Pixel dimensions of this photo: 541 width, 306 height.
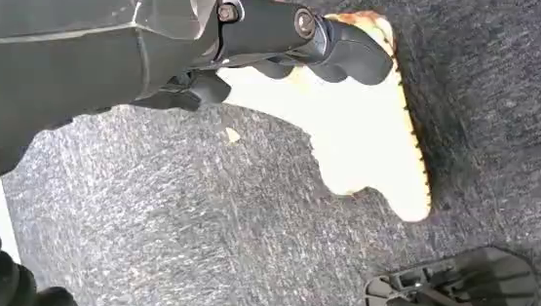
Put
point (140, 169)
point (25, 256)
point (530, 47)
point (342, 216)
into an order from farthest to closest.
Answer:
point (25, 256), point (140, 169), point (342, 216), point (530, 47)

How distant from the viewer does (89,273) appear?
43.11 inches

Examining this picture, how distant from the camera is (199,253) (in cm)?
87.0

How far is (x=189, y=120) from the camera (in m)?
0.875

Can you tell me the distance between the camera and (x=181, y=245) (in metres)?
0.899

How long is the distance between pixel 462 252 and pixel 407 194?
0.424ft

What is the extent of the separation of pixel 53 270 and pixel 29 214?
190 mm

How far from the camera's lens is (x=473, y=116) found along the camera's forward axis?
0.566 meters

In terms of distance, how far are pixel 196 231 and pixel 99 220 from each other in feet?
1.095

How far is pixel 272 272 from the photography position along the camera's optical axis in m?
0.765

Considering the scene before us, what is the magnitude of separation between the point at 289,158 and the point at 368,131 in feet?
0.794

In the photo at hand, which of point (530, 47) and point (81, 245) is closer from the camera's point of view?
point (530, 47)

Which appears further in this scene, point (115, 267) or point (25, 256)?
point (25, 256)

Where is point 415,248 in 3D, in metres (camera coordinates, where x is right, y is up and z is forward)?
(0.218, -0.144, 0.613)

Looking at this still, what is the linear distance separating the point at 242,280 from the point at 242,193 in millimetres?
171

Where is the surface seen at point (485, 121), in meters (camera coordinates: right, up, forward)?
(0.290, 0.042, 0.557)

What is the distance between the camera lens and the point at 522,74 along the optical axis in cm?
53.1

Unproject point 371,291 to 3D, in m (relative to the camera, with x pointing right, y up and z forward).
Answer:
(0.160, -0.219, 0.640)

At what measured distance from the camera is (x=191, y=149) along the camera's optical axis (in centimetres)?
87.2

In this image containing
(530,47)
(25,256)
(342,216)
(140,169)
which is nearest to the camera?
(530,47)

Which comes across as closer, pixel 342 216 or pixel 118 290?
pixel 342 216

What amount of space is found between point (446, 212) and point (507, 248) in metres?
0.090

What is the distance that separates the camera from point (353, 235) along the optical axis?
2.201ft
